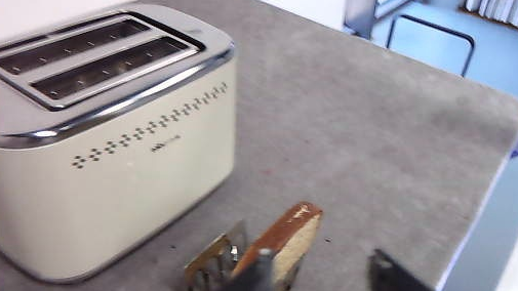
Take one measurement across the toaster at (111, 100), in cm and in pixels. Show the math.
True size ≈ 26.0 cm
Opposite edges: (111, 8), (111, 263)
Size in pixels = 263 - 8 = 255 px
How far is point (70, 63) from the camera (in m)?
0.399
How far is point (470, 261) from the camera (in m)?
0.580
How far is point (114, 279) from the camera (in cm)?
45.0
